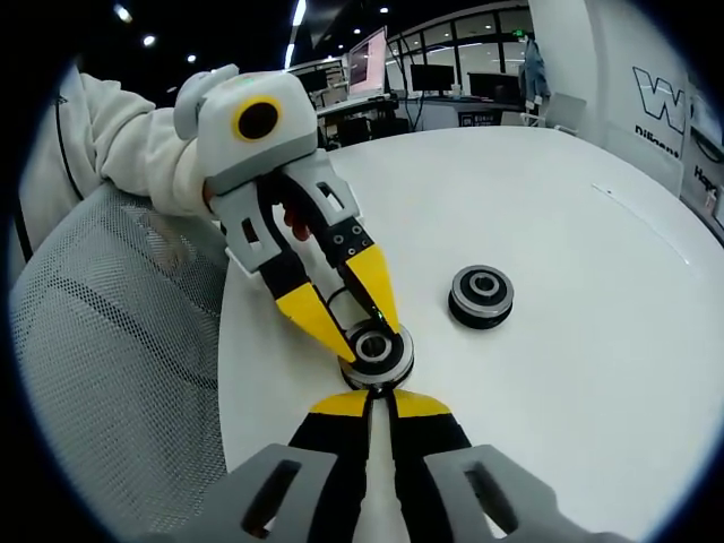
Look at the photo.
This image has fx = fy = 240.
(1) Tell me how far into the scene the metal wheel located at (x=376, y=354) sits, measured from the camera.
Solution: 0.123 m.
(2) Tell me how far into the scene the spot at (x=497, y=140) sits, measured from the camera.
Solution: 0.460 m.
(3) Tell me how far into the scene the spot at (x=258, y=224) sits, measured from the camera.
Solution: 0.124 m.
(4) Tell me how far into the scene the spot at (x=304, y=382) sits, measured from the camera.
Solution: 0.134 m.
